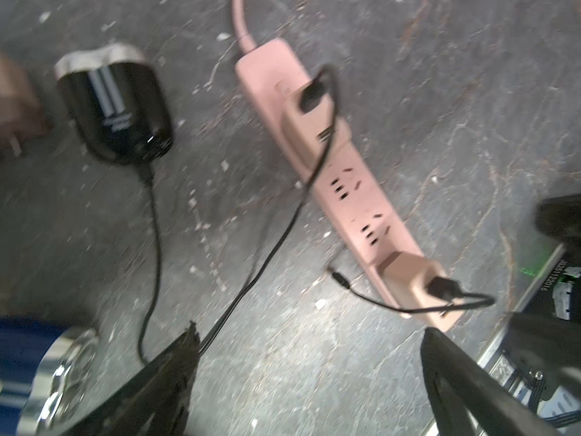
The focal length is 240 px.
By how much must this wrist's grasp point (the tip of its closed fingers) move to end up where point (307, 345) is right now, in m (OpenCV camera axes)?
(0.007, 0.052, 0.109)

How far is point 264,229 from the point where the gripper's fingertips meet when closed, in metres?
0.116

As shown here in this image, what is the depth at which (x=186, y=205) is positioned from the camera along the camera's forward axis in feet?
0.637

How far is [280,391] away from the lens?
0.202 meters

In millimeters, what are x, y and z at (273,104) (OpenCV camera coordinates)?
(-12, -78, 178)

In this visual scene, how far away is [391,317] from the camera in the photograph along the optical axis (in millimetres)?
218

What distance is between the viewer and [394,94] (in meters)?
0.223

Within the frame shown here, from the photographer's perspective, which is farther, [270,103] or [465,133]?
[465,133]

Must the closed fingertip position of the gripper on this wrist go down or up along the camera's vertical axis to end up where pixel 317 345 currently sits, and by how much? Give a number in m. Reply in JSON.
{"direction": "down", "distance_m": 0.053}

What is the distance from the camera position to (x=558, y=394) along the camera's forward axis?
9.49 inches

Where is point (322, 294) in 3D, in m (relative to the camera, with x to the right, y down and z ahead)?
(0.028, 0.061, 0.209)

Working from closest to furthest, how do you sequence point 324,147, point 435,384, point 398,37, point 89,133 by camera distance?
point 435,384, point 324,147, point 89,133, point 398,37

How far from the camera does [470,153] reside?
0.236 meters

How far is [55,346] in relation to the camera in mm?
159

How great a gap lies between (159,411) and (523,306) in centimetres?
33.1

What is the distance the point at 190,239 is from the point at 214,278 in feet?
0.108

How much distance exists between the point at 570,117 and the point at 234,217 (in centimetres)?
39.8

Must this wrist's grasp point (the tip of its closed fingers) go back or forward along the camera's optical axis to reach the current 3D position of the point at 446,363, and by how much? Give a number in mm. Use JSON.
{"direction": "back", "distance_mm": 23}

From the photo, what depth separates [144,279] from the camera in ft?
0.621

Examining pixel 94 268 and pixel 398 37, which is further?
pixel 398 37

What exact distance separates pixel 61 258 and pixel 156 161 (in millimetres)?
87

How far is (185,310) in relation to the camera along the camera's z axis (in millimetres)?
193

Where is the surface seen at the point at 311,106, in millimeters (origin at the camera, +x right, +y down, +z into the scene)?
(12, -57, 130)

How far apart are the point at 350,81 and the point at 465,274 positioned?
8.24 inches

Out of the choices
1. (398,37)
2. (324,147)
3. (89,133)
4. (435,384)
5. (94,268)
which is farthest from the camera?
(398,37)

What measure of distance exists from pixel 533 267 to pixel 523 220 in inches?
1.93

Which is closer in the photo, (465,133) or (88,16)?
(88,16)
